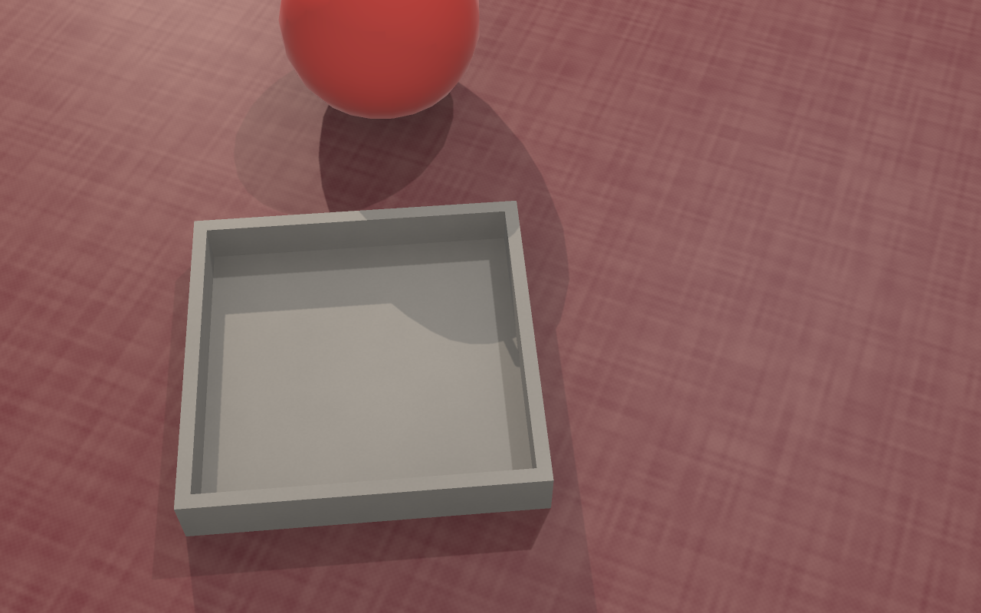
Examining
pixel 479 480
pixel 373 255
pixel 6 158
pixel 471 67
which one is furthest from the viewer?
pixel 471 67

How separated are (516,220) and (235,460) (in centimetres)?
11.4

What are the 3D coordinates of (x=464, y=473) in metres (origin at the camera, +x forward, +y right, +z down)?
(0.335, -0.007, 0.046)

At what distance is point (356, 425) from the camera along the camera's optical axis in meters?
0.359

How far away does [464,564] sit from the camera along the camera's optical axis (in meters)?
0.337

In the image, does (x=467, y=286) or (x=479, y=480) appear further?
(x=467, y=286)

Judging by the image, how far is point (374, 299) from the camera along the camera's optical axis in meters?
0.386

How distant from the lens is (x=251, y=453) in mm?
353

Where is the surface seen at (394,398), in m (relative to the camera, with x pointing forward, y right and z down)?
(0.364, -0.029, 0.027)

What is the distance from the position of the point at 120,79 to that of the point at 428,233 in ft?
0.458

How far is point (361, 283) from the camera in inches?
15.33

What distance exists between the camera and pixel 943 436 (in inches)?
14.22

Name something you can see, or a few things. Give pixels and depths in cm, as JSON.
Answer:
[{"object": "tray", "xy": [359, 371], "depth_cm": 37.0}]

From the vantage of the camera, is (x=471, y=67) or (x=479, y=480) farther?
(x=471, y=67)

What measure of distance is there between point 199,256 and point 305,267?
0.034 metres

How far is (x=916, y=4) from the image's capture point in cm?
47.5

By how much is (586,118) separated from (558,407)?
0.397 feet

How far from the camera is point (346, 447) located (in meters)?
0.354
